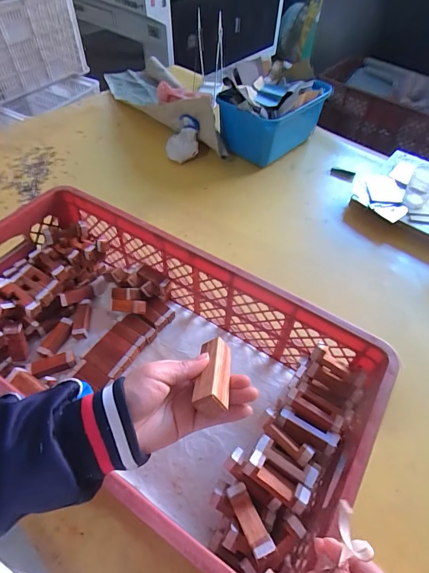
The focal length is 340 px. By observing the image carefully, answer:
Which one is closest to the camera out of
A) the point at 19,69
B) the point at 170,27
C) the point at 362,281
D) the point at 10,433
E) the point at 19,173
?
the point at 10,433

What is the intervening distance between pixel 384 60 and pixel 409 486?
5.425ft

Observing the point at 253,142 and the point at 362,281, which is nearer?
the point at 362,281

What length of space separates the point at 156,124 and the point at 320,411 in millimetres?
975

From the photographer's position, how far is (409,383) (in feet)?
1.976

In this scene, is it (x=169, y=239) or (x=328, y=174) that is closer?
(x=169, y=239)

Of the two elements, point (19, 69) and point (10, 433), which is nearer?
point (10, 433)

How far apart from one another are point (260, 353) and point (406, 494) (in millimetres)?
296

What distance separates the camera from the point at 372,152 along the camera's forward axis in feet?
3.380

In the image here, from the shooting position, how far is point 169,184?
91.6 cm

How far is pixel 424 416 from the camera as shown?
565 millimetres

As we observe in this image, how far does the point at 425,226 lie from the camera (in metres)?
0.806

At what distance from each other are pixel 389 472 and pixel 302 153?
2.836 ft

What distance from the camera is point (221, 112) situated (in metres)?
0.958

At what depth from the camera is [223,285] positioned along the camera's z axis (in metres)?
0.555

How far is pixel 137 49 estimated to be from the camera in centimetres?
240.9

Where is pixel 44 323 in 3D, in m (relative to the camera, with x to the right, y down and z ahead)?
(-0.317, 0.069, 0.632)

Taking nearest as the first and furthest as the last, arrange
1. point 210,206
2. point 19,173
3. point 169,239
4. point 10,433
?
point 10,433, point 169,239, point 210,206, point 19,173

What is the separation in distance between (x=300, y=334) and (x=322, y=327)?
0.047m

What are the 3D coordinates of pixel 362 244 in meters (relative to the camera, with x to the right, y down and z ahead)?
(0.361, -0.102, 0.824)

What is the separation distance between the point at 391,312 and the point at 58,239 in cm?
68.4

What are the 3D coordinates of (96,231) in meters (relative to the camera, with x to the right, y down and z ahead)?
(-0.236, -0.111, 0.679)

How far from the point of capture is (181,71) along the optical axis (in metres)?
1.327
